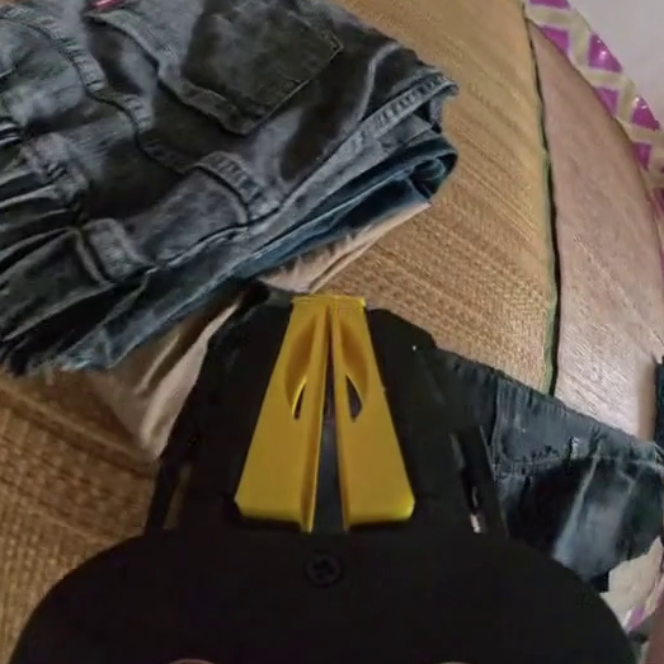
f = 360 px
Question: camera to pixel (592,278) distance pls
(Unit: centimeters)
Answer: That's 64.2 centimeters.

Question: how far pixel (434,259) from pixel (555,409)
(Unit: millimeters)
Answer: ~307 millimeters

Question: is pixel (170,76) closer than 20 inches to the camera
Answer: Yes.

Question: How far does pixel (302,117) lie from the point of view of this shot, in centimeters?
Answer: The depth is 22.3 centimeters.

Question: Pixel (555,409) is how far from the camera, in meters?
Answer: Close to 0.476 meters.

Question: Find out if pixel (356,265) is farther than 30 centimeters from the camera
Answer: Yes.

